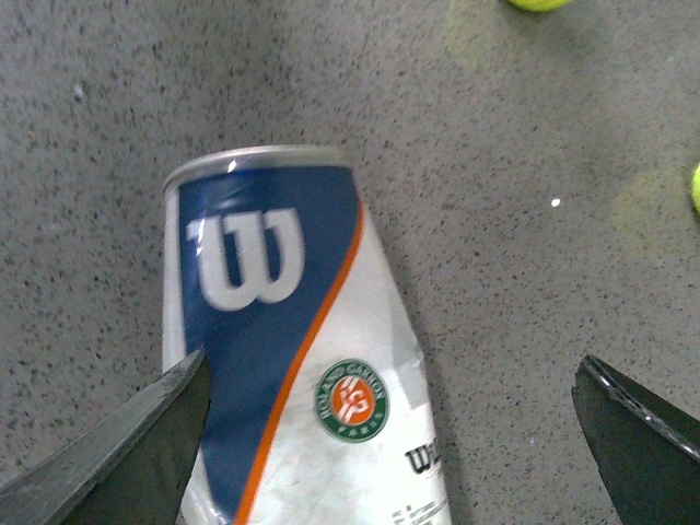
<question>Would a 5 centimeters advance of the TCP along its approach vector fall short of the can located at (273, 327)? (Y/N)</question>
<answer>N.</answer>
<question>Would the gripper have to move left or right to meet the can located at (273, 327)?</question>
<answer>Left, as far as I can tell.</answer>
